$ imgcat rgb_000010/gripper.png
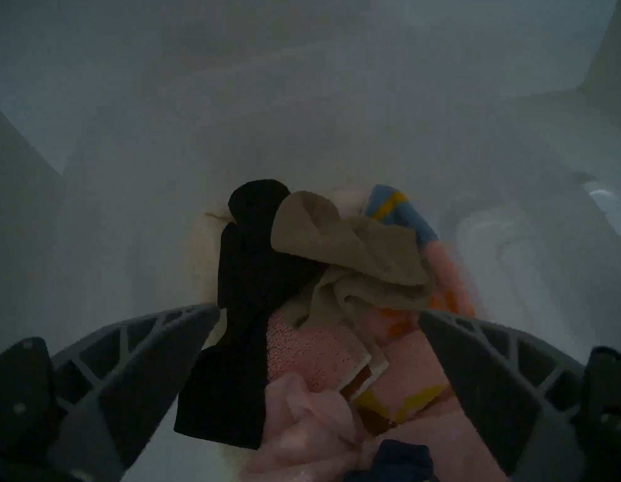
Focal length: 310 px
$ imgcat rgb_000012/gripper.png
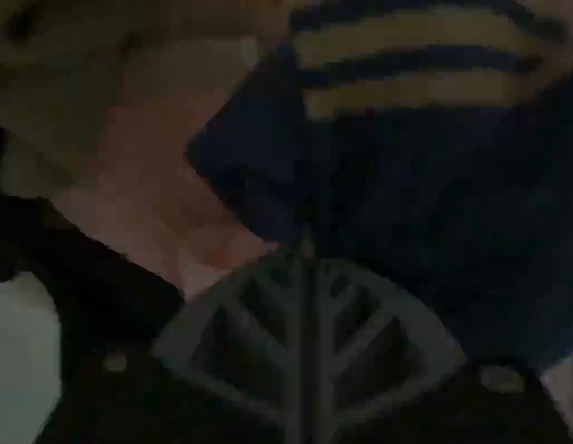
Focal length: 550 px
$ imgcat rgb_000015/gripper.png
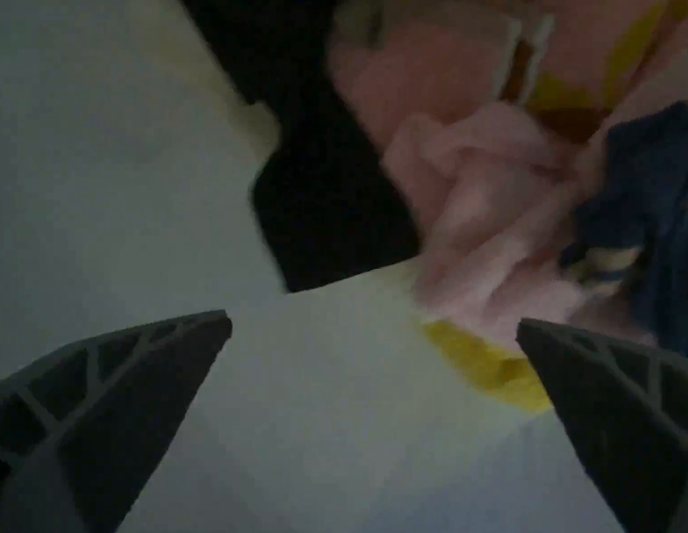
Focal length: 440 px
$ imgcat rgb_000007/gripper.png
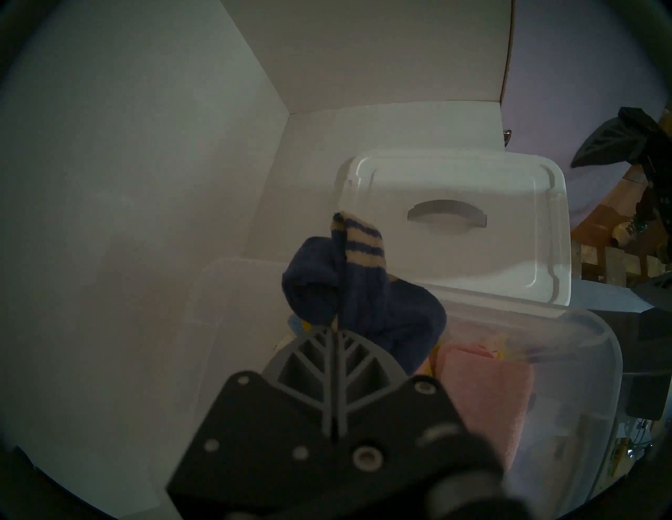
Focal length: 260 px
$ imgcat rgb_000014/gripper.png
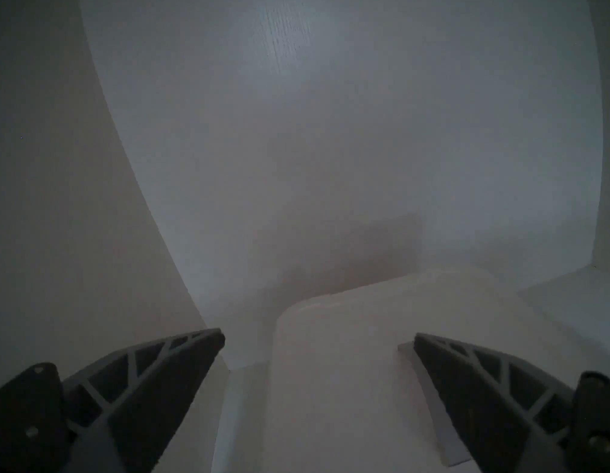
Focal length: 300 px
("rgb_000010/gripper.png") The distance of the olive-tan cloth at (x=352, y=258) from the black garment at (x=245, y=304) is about 0.098 m.
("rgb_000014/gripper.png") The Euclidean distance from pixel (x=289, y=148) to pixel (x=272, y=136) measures 0.036 m.
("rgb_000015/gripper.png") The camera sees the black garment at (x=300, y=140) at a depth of 0.220 m.
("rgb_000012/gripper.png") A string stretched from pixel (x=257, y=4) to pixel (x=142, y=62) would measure 0.039 m.
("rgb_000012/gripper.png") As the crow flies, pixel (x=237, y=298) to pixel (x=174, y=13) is 0.090 m.
